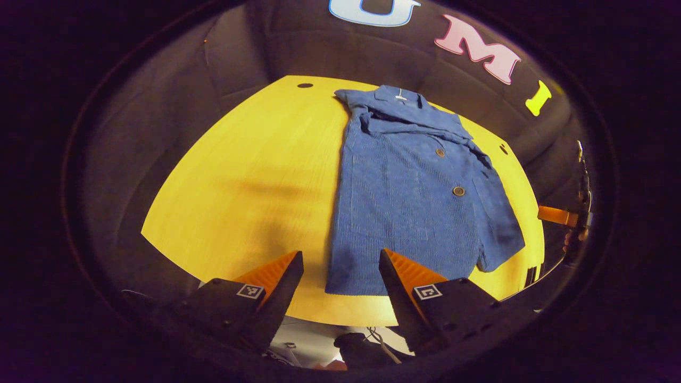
less depth (the yellow table at pixel (x=255, y=175) vs the surface at (x=223, y=246)): the surface at (x=223, y=246)
distance camera to the surface at (x=297, y=139): 29.4 cm
3D dist the yellow table at pixel (x=255, y=175) to the surface at (x=451, y=211): 31.8 cm
viewer distance to the surface at (x=337, y=117): 34.5 cm
line length the surface at (x=297, y=139) to the surface at (x=467, y=256): 36.6 cm
